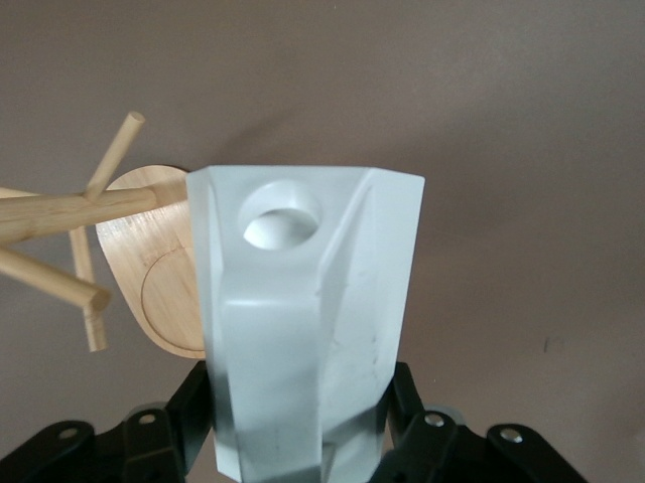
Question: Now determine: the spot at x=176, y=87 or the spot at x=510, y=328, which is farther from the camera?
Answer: spot at x=510, y=328

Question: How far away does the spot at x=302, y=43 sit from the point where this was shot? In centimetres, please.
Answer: 40.1

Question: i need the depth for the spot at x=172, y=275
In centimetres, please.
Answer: 42.2

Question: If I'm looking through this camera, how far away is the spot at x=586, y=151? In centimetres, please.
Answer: 44.3

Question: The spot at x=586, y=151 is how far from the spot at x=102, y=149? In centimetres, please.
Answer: 53.2

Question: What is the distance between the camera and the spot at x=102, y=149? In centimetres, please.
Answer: 40.3

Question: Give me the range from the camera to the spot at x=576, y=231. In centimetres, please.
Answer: 45.9

